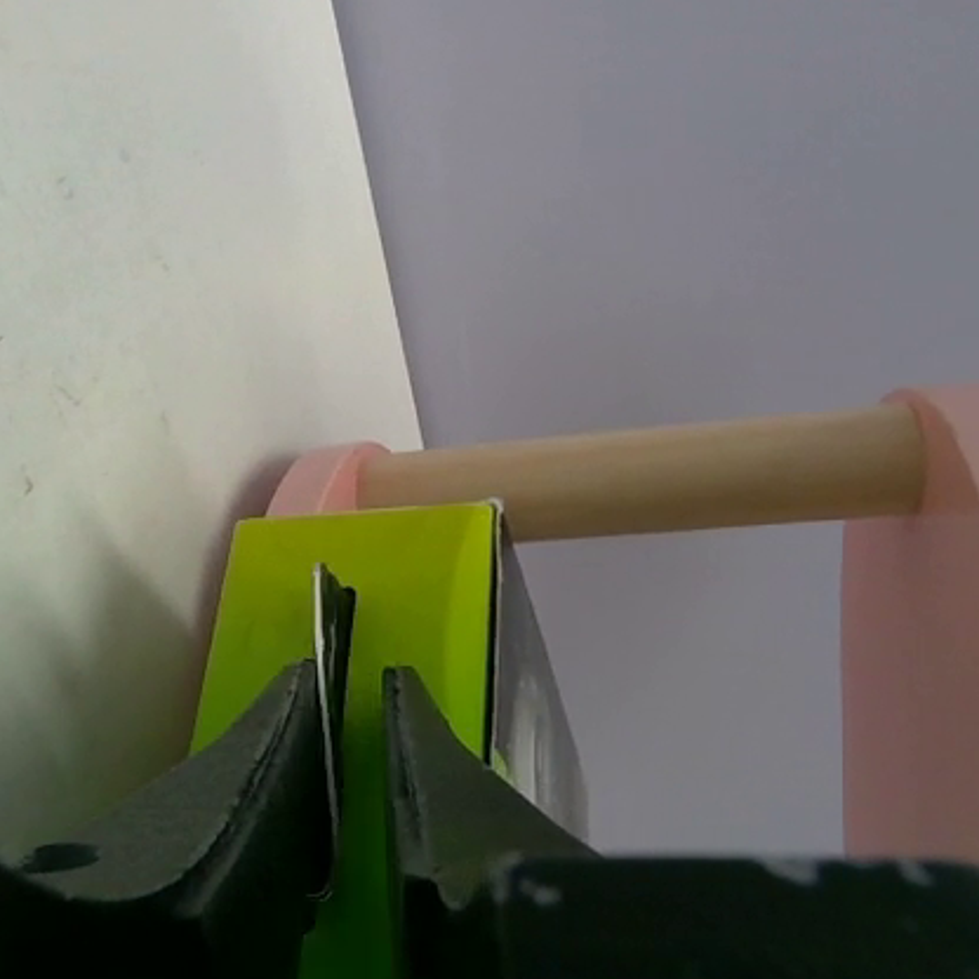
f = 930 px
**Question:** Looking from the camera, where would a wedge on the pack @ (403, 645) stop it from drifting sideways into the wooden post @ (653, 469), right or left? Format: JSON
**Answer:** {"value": "right"}

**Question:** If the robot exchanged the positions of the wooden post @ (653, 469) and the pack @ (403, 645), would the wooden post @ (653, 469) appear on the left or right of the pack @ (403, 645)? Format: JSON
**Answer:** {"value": "left"}

